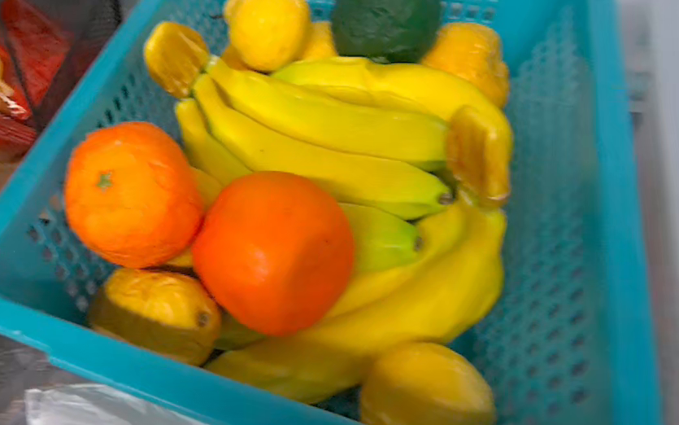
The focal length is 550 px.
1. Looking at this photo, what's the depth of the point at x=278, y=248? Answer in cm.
approx. 24.4 centimeters
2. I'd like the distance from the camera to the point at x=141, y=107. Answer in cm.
approx. 31.7 centimeters
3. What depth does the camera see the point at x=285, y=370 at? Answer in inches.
approx. 10.7 inches
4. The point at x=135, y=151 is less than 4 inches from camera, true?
no
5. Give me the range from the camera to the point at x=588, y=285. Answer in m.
approx. 0.254 meters
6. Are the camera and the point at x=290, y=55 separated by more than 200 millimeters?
yes
